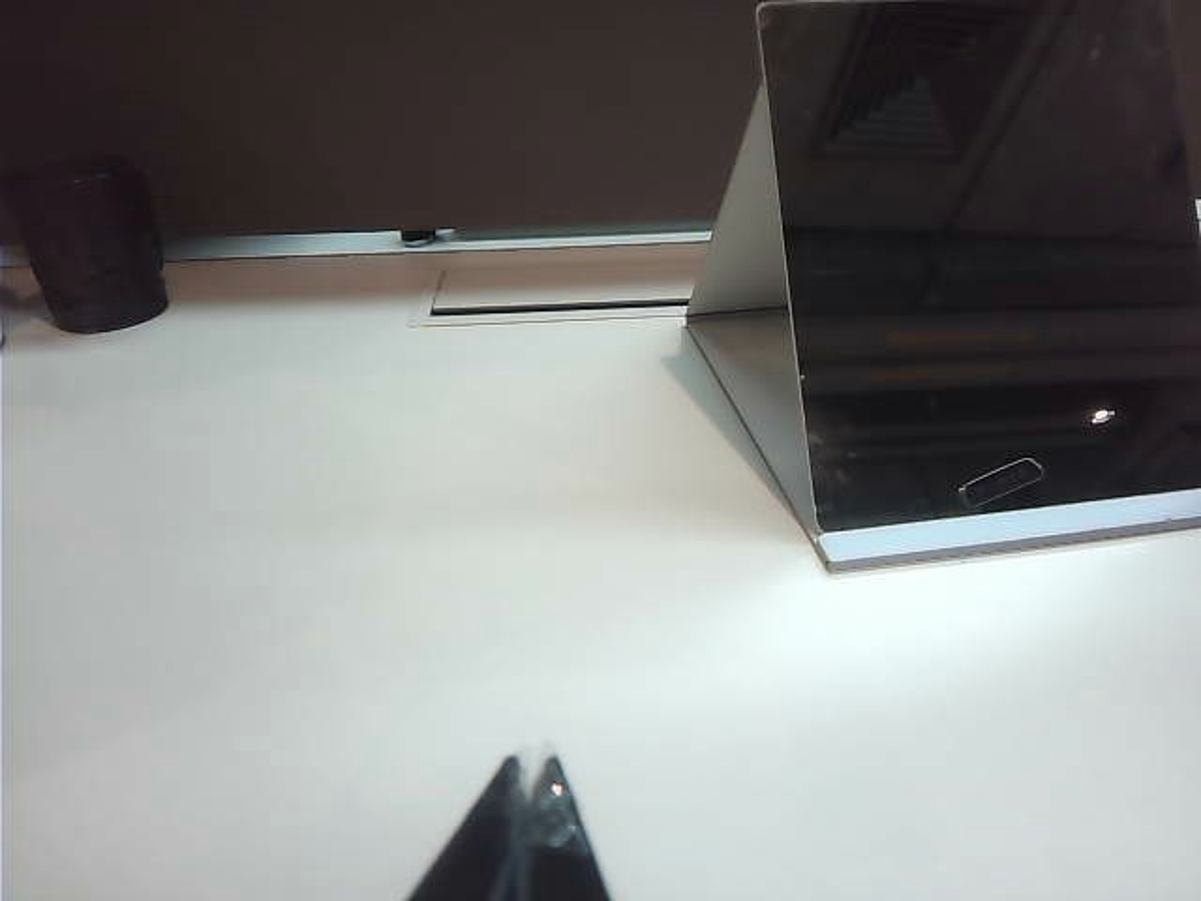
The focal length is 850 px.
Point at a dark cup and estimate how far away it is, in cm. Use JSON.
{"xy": [85, 214], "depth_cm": 52.3}
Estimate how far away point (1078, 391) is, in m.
0.37
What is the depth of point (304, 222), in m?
0.67
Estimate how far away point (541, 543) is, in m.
0.35
